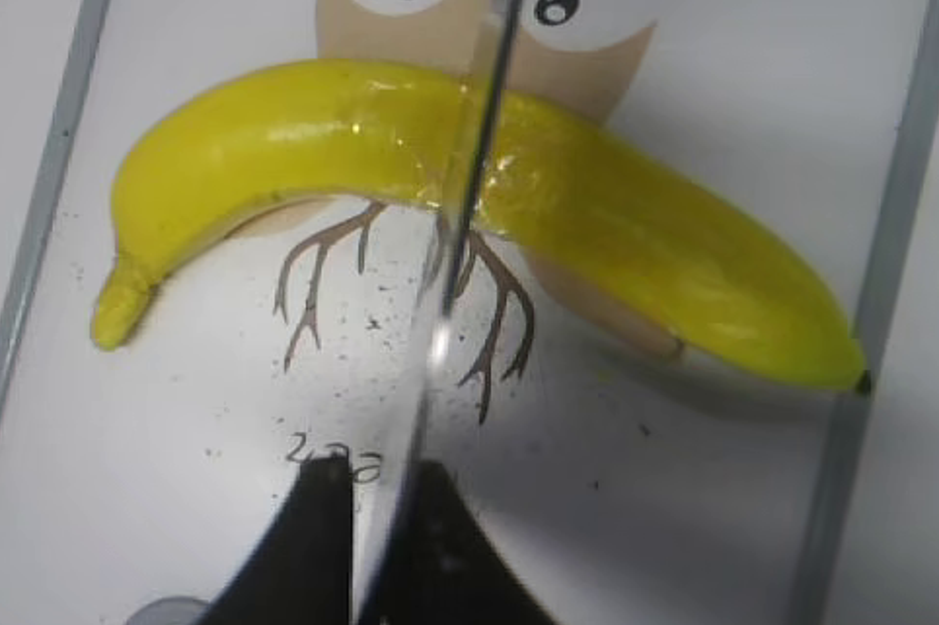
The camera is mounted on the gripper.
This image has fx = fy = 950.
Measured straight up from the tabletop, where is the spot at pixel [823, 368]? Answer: 2.5 cm
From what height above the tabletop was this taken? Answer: 24.8 cm
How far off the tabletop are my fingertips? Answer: 12.8 cm
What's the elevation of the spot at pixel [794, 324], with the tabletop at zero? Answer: 2.8 cm
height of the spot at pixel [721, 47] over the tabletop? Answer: 0.0 cm
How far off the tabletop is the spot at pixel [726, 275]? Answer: 3.0 cm
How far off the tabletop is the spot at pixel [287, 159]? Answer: 3.3 cm
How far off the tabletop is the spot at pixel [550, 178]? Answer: 3.2 cm
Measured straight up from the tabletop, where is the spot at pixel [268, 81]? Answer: 3.3 cm
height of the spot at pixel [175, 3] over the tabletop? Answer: 0.0 cm
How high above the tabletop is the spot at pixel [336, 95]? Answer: 3.5 cm
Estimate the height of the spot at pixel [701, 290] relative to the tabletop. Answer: 3.0 cm
